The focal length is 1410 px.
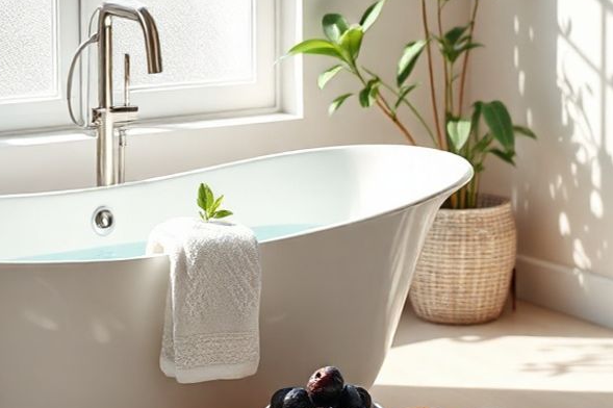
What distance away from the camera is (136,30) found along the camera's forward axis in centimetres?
404

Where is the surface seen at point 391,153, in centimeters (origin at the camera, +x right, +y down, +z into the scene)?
(23, -13, 374)

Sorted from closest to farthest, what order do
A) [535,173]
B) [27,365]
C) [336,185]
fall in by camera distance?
[27,365]
[336,185]
[535,173]

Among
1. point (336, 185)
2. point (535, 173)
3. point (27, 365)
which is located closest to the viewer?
point (27, 365)

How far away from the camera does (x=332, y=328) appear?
306 centimetres

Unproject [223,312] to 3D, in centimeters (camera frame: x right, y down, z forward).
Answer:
(-16, 21, 273)

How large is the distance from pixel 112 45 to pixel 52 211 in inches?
21.5

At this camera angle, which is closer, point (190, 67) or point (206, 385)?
point (206, 385)

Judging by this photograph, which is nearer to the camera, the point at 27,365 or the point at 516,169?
the point at 27,365

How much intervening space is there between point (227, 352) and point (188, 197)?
87 cm

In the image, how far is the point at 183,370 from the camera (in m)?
2.71

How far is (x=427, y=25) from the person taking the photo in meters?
4.48

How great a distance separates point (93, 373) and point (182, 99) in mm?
1539

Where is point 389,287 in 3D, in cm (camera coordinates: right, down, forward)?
(19, 19, 317)

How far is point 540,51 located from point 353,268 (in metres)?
1.62

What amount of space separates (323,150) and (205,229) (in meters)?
1.08

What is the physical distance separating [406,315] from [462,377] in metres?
0.64

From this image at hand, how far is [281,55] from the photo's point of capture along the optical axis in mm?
4315

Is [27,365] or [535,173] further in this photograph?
[535,173]

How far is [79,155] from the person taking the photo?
3787 millimetres

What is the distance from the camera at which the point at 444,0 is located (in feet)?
14.2

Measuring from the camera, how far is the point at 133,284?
106 inches

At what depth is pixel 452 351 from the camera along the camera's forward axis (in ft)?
13.3
